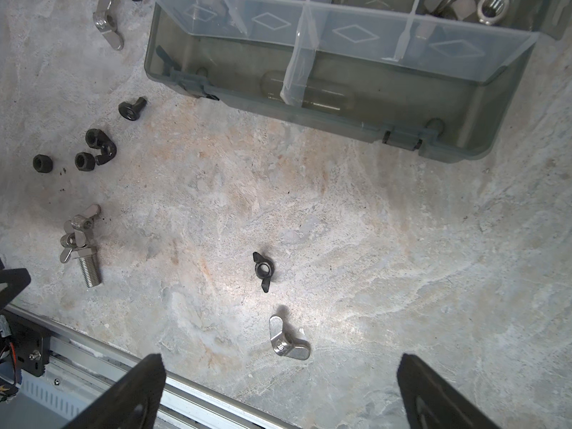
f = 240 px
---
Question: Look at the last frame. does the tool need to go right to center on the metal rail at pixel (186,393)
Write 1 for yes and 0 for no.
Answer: 0

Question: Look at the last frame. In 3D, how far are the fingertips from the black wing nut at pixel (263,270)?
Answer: 16.8 cm

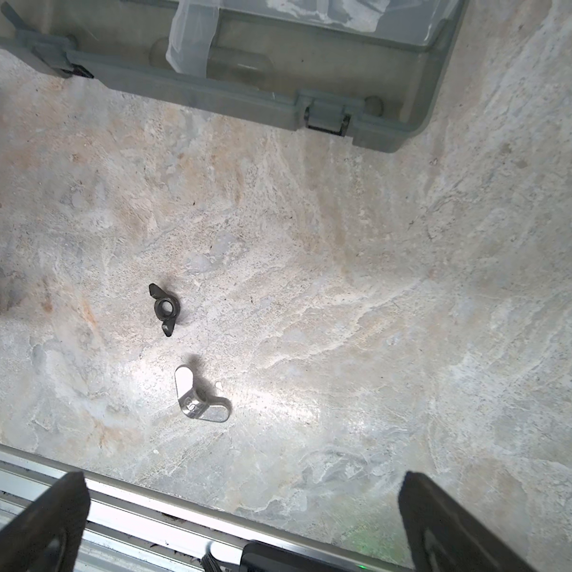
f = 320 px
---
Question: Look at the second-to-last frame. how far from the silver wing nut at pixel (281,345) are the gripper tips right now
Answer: 16.3 cm

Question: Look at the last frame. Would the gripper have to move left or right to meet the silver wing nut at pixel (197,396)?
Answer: left

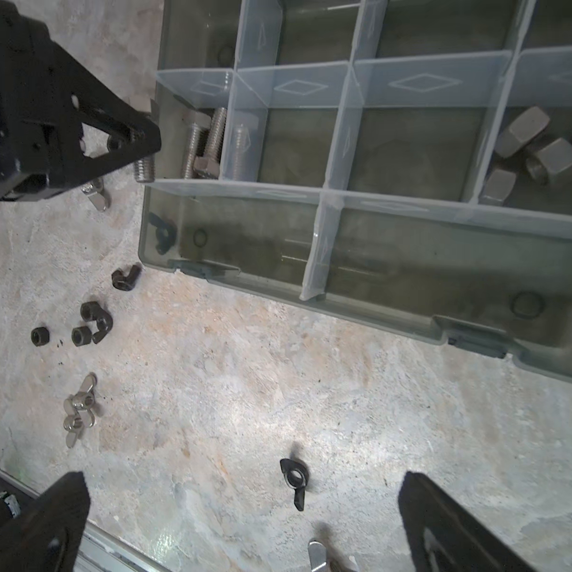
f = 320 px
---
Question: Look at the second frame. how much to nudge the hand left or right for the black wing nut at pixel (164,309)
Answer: left 6.1 cm

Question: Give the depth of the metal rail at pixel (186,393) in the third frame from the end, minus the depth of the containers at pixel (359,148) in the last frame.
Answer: 7.6 cm

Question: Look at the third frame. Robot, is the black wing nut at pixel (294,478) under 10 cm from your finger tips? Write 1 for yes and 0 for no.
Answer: 0

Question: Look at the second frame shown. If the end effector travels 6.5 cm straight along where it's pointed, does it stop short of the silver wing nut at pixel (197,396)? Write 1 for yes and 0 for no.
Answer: 1

